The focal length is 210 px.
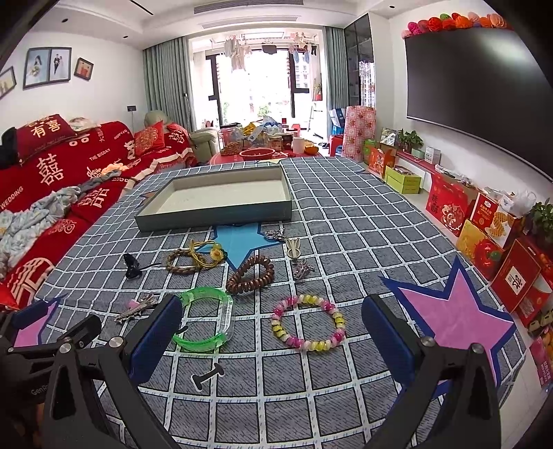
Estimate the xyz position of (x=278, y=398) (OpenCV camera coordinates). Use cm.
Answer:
(0.6, 12.8, 13.2)

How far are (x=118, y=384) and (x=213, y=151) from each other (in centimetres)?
289.0

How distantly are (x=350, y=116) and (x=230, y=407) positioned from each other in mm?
2914

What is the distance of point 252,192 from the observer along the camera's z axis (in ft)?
1.491

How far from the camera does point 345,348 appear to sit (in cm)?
16.4

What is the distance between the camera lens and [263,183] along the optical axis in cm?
50.0

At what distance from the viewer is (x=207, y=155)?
2572 mm

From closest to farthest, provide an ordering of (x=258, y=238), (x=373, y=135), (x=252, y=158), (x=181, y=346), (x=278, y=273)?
(x=181, y=346) < (x=278, y=273) < (x=258, y=238) < (x=252, y=158) < (x=373, y=135)

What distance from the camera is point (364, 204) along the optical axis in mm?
389

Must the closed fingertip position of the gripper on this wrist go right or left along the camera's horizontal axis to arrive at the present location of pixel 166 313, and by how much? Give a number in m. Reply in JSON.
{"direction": "left", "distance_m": 0.049}

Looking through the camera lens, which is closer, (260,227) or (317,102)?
(260,227)

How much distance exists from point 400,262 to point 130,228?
488 millimetres

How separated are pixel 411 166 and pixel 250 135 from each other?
1623 millimetres

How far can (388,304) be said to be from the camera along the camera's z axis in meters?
0.196

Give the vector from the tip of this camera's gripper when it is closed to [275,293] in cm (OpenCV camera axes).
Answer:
(0.4, 2.6, 9.7)

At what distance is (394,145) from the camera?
216.1cm

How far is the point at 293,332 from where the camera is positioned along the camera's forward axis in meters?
0.185

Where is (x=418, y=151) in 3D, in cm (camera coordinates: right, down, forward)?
(157.9, -90.3, 173.9)

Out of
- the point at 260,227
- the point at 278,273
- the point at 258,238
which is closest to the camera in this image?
the point at 278,273

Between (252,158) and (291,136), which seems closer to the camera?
(252,158)

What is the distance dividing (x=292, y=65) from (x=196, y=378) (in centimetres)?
529.2

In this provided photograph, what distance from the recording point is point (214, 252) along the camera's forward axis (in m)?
0.276

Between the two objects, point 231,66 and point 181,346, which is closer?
point 181,346

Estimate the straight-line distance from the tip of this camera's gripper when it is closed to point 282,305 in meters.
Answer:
0.086

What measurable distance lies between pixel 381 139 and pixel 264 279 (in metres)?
2.909

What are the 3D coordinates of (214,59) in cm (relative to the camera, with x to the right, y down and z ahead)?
(-125.0, -392.4, 339.3)

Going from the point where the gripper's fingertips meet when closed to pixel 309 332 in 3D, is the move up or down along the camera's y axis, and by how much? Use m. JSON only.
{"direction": "down", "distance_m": 0.054}
